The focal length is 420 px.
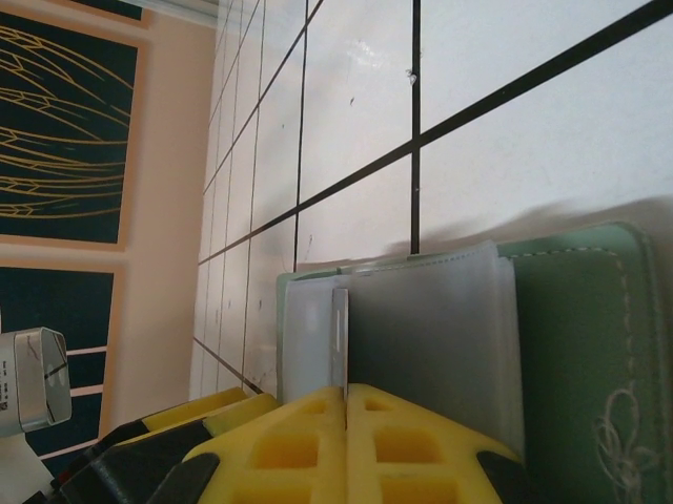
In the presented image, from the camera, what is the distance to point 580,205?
7.1cm

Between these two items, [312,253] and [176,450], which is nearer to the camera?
[176,450]

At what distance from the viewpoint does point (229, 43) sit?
47.8 centimetres

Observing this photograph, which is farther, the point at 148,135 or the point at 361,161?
the point at 148,135

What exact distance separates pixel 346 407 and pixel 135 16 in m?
0.756

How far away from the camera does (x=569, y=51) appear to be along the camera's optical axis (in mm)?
75

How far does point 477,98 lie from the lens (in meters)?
0.096

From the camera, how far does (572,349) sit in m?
0.067

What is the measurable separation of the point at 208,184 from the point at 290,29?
0.341 meters

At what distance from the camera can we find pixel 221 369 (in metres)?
0.361

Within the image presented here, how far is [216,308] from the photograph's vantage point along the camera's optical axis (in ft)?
1.345

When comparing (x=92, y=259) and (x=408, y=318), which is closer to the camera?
(x=408, y=318)

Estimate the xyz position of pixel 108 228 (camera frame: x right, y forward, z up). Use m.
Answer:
(-0.331, 0.601, 0.041)

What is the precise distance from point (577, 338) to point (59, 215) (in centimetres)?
67.1

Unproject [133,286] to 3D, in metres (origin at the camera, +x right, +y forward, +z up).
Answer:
(-0.298, 0.606, -0.044)

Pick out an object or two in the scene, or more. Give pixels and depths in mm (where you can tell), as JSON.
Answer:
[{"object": "thin credit card", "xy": [339, 336]}, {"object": "white tiled table", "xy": [473, 95], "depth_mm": 97}, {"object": "green card holder", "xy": [578, 347], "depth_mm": 66}]

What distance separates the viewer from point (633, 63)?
65 mm

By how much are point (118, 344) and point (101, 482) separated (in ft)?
1.701
